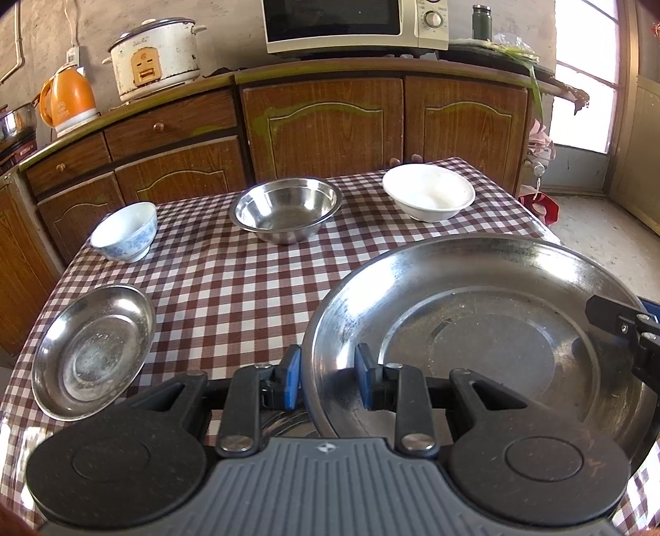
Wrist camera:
Looking at this photo, what's the depth of pixel column 363, row 341?
A) 12.3 cm B) 6.2 cm C) 8.7 cm D) 17.4 cm
Answer: D) 17.4 cm
Looking at this photo, what's the depth of pixel column 154, row 268?
A) 23.1 cm B) 43.4 cm C) 12.3 cm
Answer: B) 43.4 cm
Looking at this photo, what's the depth of pixel column 423, row 359?
A) 33.1 cm B) 16.4 cm C) 67.1 cm D) 135.8 cm
Answer: B) 16.4 cm
Looking at this photo, what's the depth of pixel column 116, row 275?
A) 23.3 cm B) 42.8 cm C) 78.7 cm
Answer: B) 42.8 cm
Looking at this photo, what's the depth of pixel column 404, row 286?
A) 19.8 cm B) 36.5 cm C) 10.7 cm D) 5.8 cm
Answer: A) 19.8 cm
